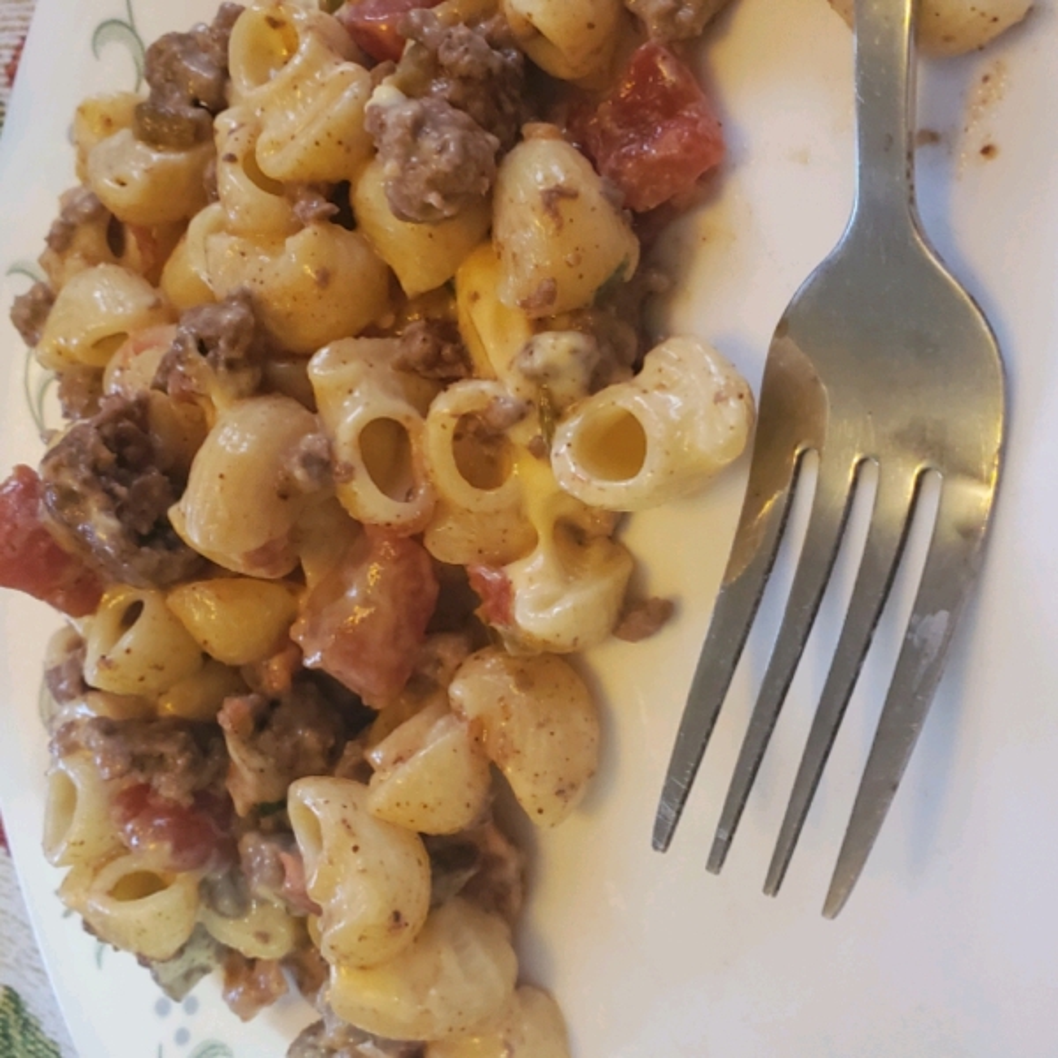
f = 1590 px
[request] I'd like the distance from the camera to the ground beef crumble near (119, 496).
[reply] About 0.179 meters
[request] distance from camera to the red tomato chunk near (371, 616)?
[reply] About 0.176 meters
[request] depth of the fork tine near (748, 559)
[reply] About 0.160 meters
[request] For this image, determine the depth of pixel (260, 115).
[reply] About 0.178 meters
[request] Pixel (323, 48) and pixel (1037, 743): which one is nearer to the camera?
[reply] Pixel (1037, 743)
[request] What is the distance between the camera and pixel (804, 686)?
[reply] About 0.159 meters
